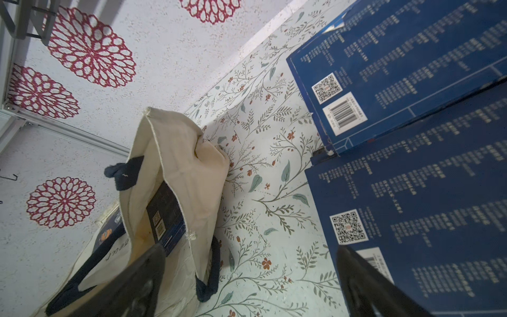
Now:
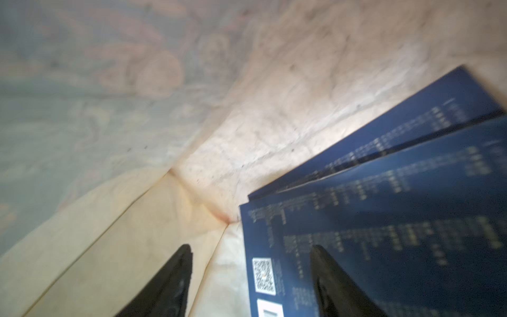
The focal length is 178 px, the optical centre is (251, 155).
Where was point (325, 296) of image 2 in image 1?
on the gripper
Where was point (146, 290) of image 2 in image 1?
on the gripper
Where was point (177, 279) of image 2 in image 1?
on the gripper
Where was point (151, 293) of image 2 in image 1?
on the gripper
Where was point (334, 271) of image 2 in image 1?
on the gripper
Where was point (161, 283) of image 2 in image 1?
on the gripper
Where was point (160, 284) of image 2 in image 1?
on the gripper
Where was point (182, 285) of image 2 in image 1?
on the gripper
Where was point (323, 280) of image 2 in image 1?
on the gripper
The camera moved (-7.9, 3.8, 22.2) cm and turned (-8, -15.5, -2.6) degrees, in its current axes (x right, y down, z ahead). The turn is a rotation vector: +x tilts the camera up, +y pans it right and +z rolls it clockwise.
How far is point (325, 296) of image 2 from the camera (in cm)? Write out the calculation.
Match in image 1: it moves with the camera, so can't triangulate
Depth ≈ 8.1 cm
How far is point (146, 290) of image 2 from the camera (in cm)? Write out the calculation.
Match in image 1: it moves with the camera, so can't triangulate
Depth ≈ 6.6 cm
